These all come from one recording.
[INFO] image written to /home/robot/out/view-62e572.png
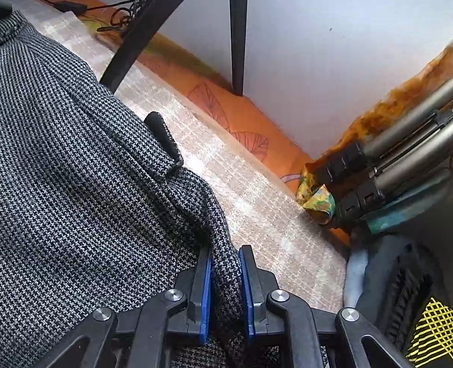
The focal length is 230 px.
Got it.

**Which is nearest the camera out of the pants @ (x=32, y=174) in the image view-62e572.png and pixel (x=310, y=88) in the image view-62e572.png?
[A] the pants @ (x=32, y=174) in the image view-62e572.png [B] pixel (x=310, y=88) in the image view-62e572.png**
[A]

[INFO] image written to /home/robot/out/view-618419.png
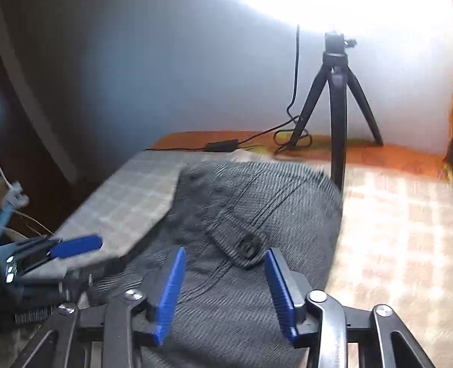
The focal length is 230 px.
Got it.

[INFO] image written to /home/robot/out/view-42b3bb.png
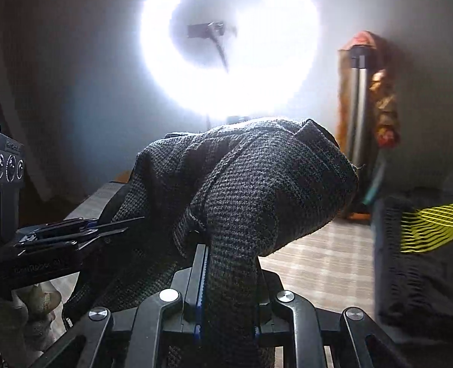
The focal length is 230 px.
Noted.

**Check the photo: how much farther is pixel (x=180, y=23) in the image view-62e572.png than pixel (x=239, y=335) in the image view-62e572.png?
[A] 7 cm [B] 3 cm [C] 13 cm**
[C]

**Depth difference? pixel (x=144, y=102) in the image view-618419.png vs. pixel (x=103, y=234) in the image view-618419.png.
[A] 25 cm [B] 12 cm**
[A]

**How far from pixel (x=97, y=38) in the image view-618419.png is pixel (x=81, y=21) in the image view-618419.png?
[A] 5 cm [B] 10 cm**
[B]

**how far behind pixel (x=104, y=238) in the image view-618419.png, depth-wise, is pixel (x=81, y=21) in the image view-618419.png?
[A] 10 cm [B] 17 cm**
[B]

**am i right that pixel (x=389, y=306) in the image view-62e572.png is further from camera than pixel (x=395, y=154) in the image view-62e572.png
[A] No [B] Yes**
[A]

